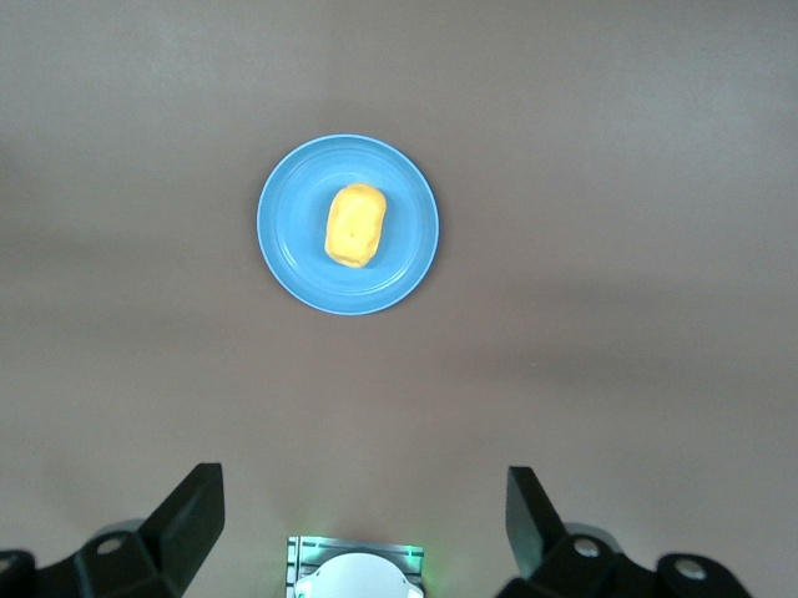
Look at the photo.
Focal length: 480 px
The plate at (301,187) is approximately 0.200 meters in width.
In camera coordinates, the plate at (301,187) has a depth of 0.534 meters.
